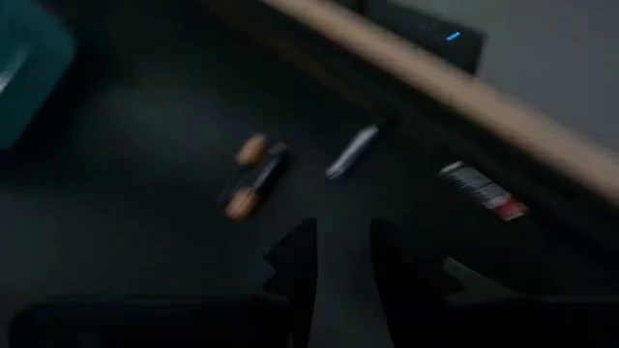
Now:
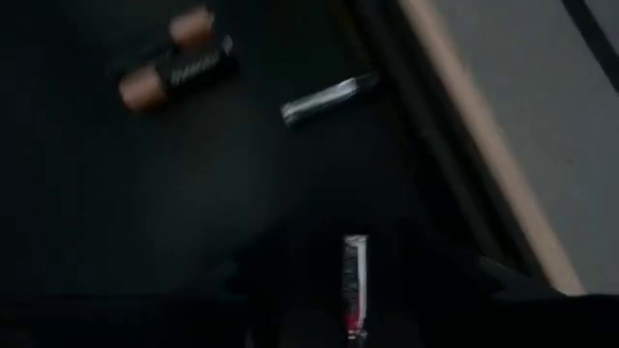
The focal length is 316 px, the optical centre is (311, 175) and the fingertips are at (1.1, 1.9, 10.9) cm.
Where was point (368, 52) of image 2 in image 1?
[368, 102]
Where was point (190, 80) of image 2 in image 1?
[266, 180]
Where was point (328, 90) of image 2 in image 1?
[353, 141]
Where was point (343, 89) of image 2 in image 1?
[363, 135]
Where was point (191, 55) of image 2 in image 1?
[261, 165]
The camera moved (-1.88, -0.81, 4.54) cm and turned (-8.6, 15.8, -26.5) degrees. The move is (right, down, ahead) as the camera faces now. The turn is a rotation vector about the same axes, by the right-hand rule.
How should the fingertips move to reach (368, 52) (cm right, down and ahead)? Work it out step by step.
In image 1: (368, 102)
Lens distortion: small
With the camera's turn undone = (368, 102) rotated by (8.6, -15.8, 26.5) degrees = (322, 68)
Shift in x = 322 - 368 = -46 px
Pixels from centre = 322 - 311 = 11 px
Depth = (focal length · move right - pixels from centre · move ahead) / shift = (316 · (-1.88) - 11 · 4.54) / (-46) = (-594.08 - 49.94) / (-46) = -644.02 / (-46) = 14.0 cm
Right of the camera = (x - centre x) · depth / focal length = (368 - 311) · 14.0 / 316 = 2.5 cm
Down from the camera = (y - centre y) · depth / focal length = (52 - 175) · 14.0 / 316 = -5.4 cm
Offset = (right, down, depth) - fingertips = (2.5, -5.4, 14.0) - (1.1, 1.9, 10.9) = (1.4, -7.3, 3.1) cm
If I closed now, would that point be between the fingertips? no
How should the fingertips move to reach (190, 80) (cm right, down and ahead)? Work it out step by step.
In image 1: (266, 180)
Lens distortion: small
With the camera's turn undone = (266, 180) rotated by (8.6, -15.8, 26.5) degrees = (187, 88)
Shift in y = 88 - 80 = 8 px, too small to triangulate
Depth ≈ 13.6 cm
Right of the camera = (x - centre x) · depth / focal length = (190 - 311) · 13.6 / 316 = -5.2 cm
Down from the camera = (y - centre y) · depth / focal length = (80 - 175) · 13.6 / 316 = -4.1 cm
Offset = (right, down, depth) - fingertips = (-5.2, -4.1, 13.6) - (1.1, 1.9, 10.9) = (-6.3, -6.0, 2.7) cm
If I closed now, would that point be between the fingertips? no
